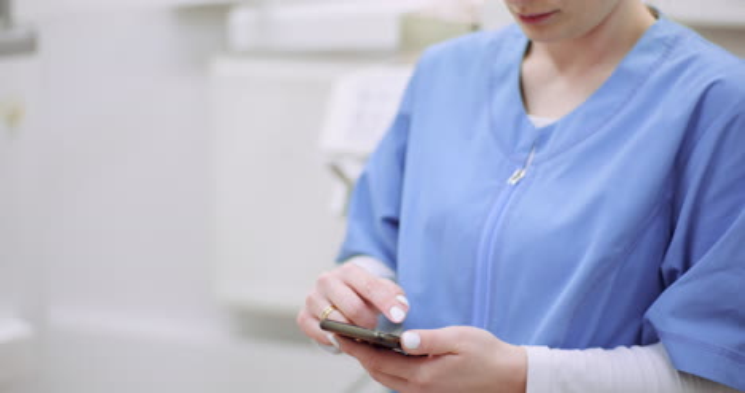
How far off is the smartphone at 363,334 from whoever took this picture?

About 1252 millimeters

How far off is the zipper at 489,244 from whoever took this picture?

About 1355 millimeters

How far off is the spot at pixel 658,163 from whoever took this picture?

About 1277 millimeters

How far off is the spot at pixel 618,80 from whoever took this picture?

About 1349 millimeters

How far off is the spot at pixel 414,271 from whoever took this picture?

About 1440 millimeters

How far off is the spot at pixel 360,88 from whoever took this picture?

About 1941 millimeters

